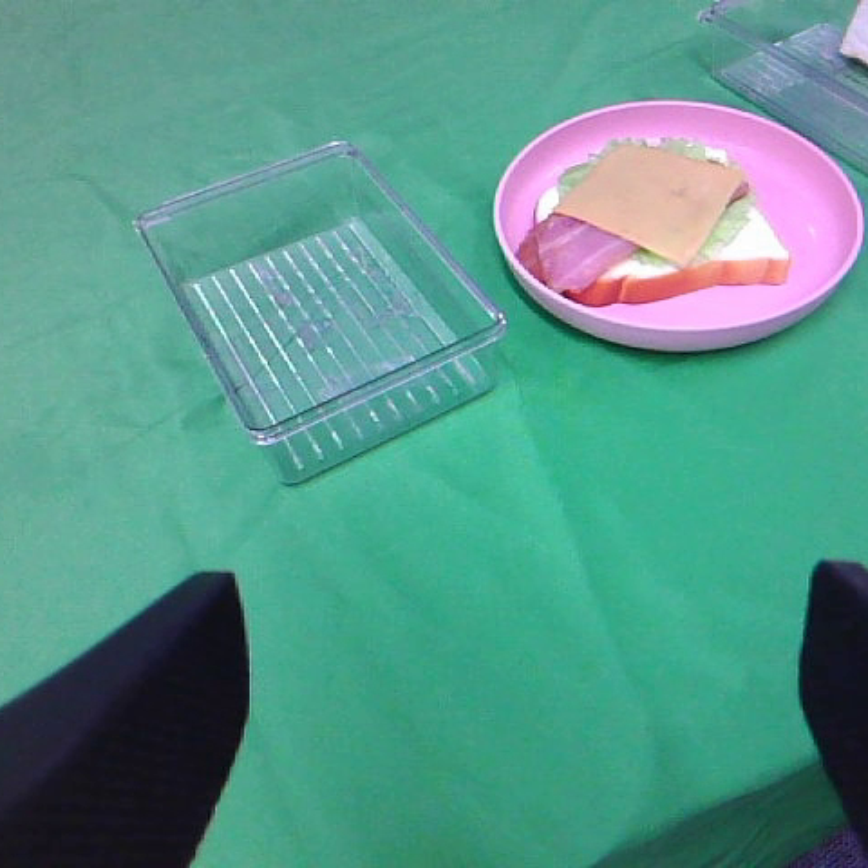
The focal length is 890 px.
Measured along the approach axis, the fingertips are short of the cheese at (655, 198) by 42.7 centimeters.
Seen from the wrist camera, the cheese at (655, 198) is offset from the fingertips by 8.5 centimeters right.
